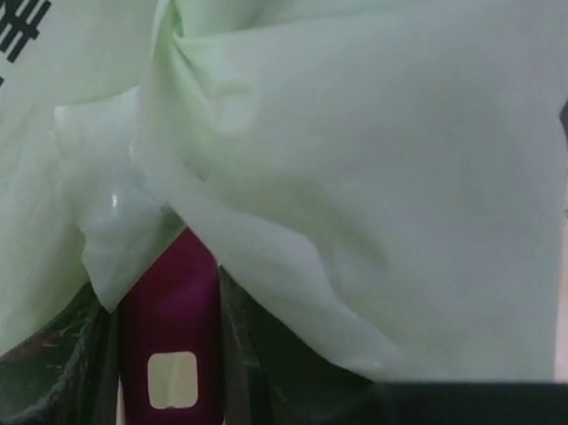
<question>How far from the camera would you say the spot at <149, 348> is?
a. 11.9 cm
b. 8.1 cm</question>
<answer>a.</answer>
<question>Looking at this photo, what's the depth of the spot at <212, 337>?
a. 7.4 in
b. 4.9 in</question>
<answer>b.</answer>
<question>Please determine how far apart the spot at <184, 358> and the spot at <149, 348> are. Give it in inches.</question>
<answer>0.3 in</answer>
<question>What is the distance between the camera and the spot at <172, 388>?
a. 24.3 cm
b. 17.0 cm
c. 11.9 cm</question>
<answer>c.</answer>
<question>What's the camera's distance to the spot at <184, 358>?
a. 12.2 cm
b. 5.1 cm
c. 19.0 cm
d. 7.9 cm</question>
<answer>a.</answer>
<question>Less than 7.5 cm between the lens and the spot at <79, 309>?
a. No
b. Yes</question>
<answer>a.</answer>
